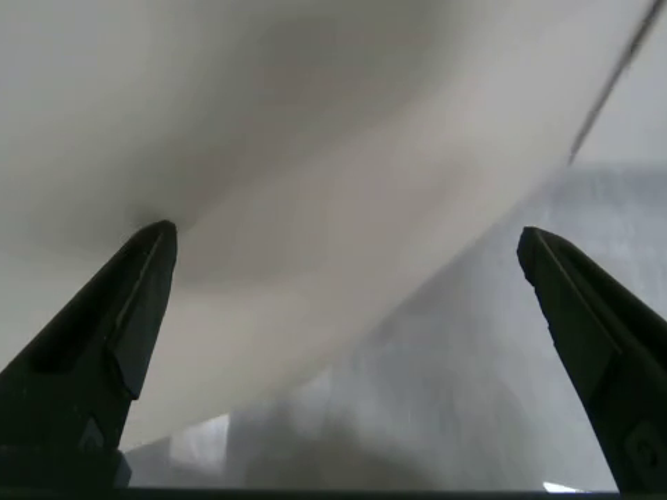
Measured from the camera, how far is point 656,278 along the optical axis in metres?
0.571

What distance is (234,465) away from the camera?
0.746m

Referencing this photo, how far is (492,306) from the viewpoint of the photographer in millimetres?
635

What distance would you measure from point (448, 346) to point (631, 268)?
25.0 centimetres

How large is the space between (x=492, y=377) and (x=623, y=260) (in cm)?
22.3

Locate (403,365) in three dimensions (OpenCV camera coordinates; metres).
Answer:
(0.101, 0.169, 0.666)

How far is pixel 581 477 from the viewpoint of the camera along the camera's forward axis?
1.881ft

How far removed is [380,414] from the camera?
66.7 centimetres

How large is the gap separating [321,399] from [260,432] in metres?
0.123

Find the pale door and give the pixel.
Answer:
(291, 125)

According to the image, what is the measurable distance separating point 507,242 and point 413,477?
35.5 cm

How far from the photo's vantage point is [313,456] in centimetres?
70.2

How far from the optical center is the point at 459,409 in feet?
2.071

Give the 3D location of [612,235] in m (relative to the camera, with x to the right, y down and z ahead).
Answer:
(0.357, -0.019, 0.593)

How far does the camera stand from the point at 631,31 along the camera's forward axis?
25.1 centimetres
